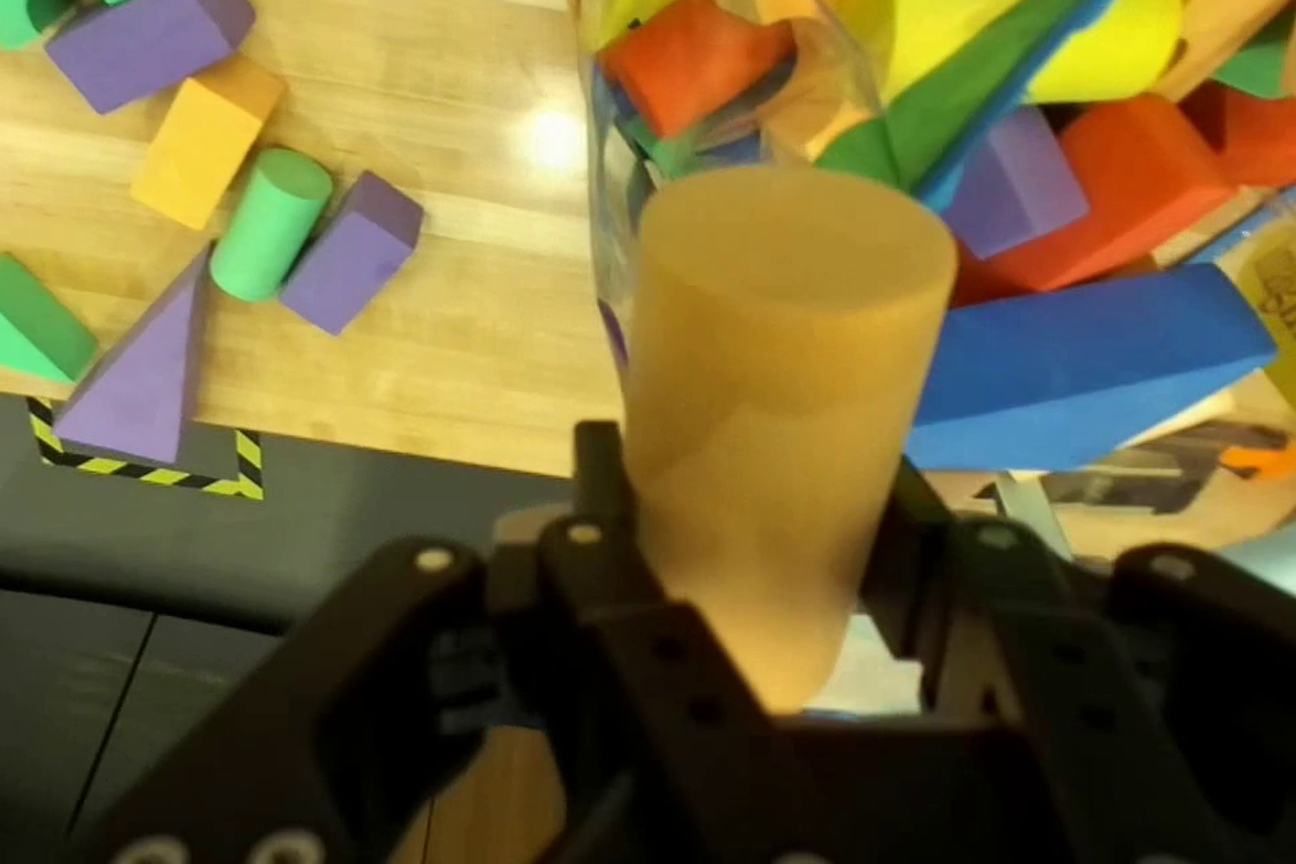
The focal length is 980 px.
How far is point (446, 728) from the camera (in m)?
0.117
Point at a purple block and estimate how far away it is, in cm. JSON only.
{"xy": [154, 38], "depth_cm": 41.2}
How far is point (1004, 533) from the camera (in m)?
0.126
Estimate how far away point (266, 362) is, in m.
0.594
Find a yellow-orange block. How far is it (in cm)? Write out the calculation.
Location: (225, 98)
Edges: (161, 212), (248, 60)
Apparent size = sqrt((248 - 161)^2 + (212 - 60)^2) = 175 px
Physical size ≈ 8.4 cm
Distance from the camera = focal length * physical size / apparent size = 980 * 8.4 / 175 = 47.0 cm
